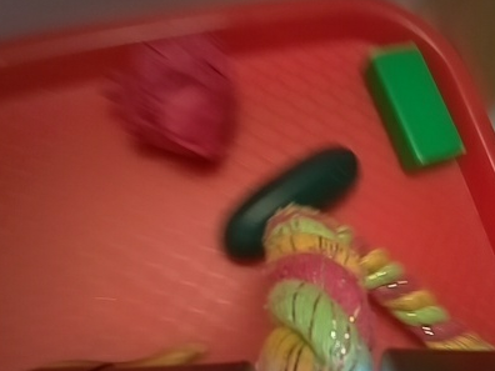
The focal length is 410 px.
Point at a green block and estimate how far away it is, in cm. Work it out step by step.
Location: (424, 134)
Opposite edges: (386, 47), (435, 162)
Span in pixels = √((435 - 386)² + (162 - 47)²) = 125 px
Real span ≈ 6.4 cm
Distance = focal length · real span / span in pixels = 410 · 6.4 / 125 = 21.0 cm
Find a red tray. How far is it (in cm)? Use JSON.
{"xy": [70, 237], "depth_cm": 16.5}
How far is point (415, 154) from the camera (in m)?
0.20
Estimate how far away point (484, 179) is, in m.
0.20
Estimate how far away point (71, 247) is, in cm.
16.4
